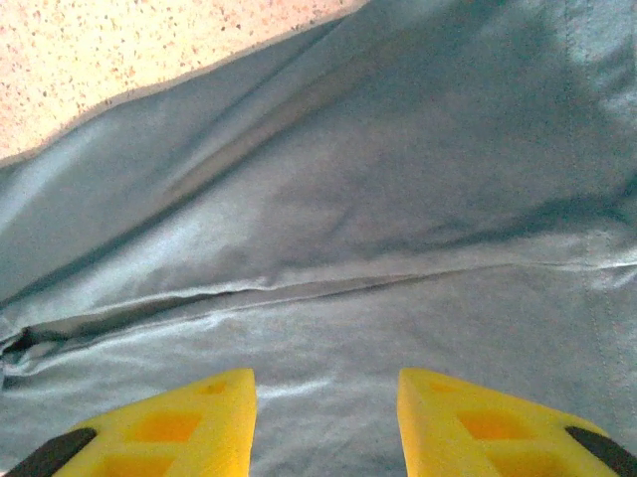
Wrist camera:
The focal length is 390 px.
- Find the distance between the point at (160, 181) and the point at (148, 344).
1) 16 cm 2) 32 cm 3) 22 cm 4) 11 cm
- 4
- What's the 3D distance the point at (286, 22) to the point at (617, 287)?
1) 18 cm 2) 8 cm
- 1
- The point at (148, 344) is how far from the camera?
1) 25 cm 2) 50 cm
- 1
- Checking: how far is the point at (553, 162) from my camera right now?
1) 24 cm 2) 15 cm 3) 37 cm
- 2
